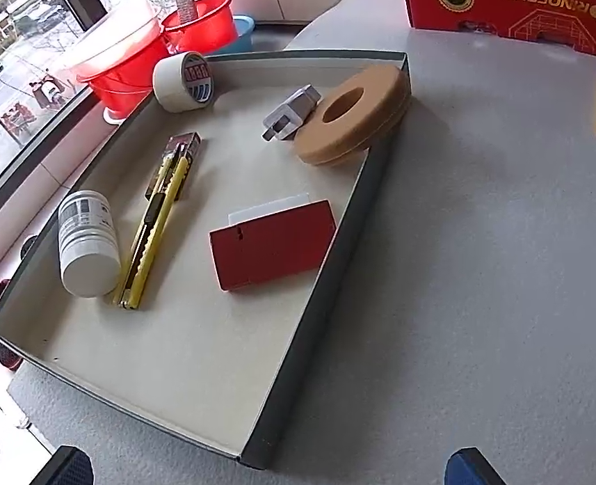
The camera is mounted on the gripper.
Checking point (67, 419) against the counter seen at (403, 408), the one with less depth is the counter seen at (403, 408).
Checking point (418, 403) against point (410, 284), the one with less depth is point (418, 403).
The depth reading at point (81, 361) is 0.23 metres.
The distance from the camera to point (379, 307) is 0.21 metres.
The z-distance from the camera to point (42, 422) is 0.21 metres.
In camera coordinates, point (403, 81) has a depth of 0.23 metres.
